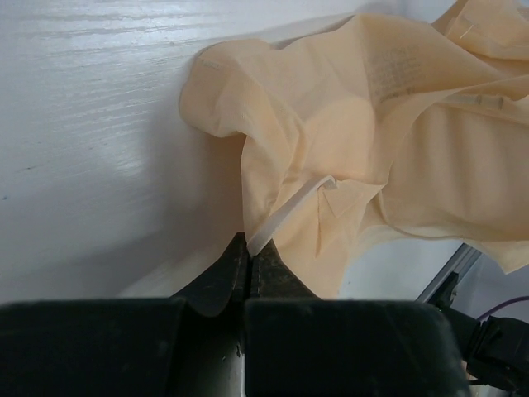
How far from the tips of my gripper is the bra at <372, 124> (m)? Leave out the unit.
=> 0.103
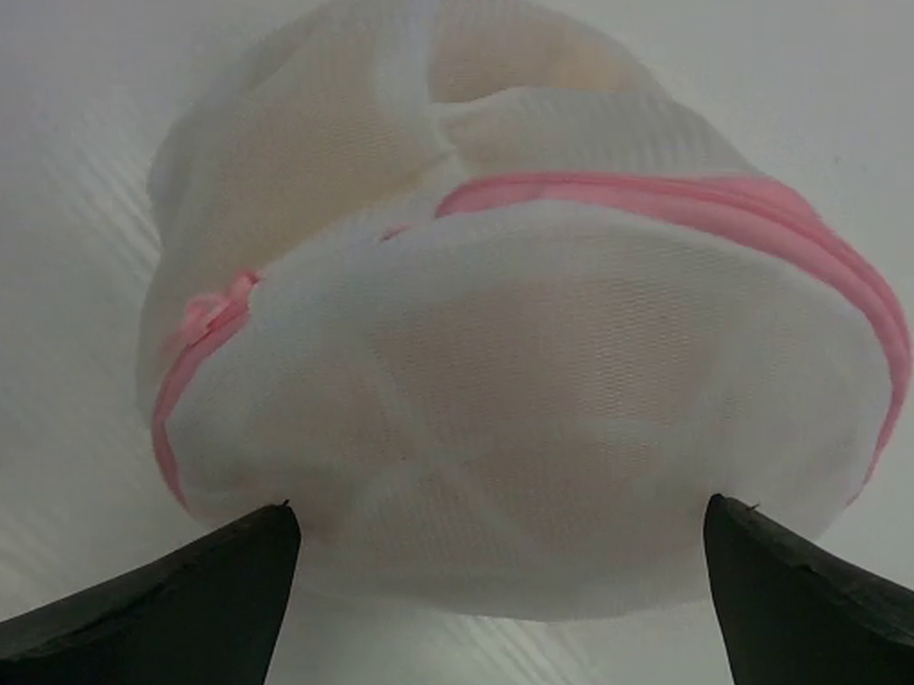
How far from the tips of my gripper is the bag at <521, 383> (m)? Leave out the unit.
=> 0.035
